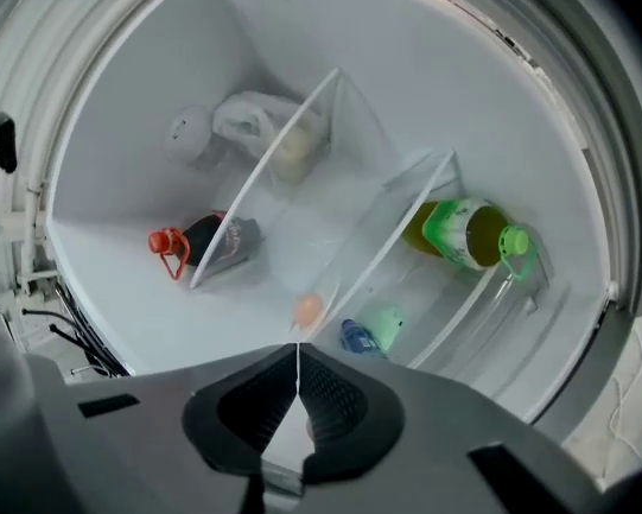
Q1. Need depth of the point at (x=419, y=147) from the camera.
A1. 0.259 meters

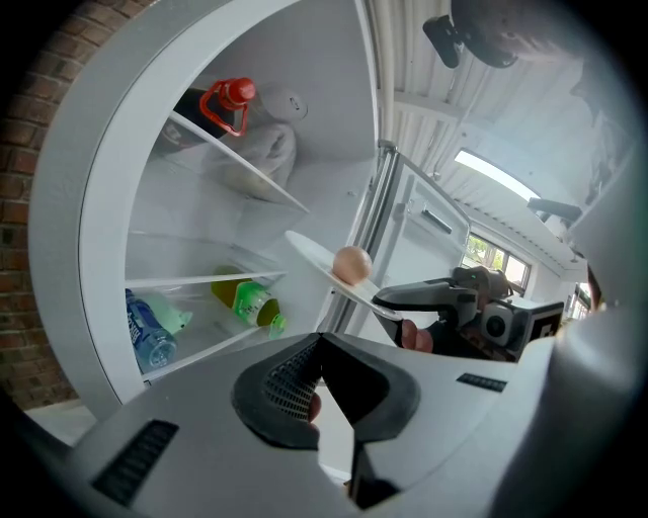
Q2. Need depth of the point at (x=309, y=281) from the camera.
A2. 0.459 meters

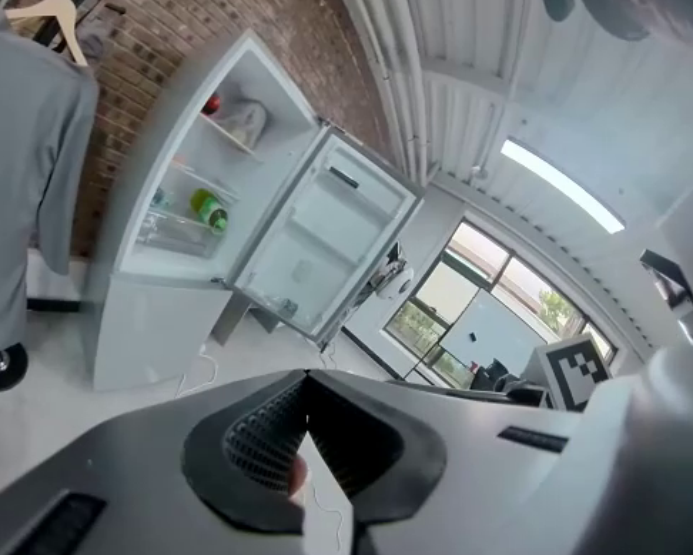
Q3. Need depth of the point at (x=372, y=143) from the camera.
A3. 2.284 meters

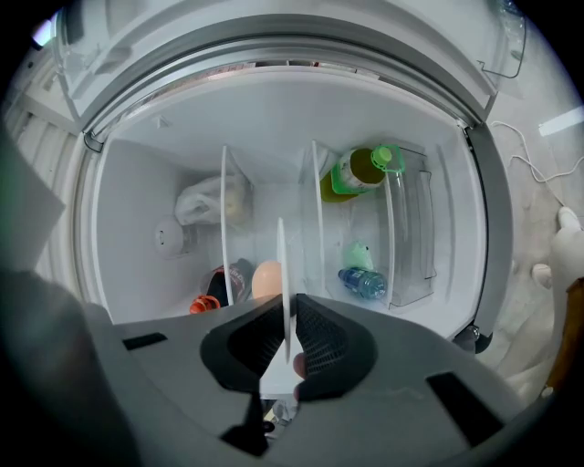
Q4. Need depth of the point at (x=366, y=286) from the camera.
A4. 0.296 meters

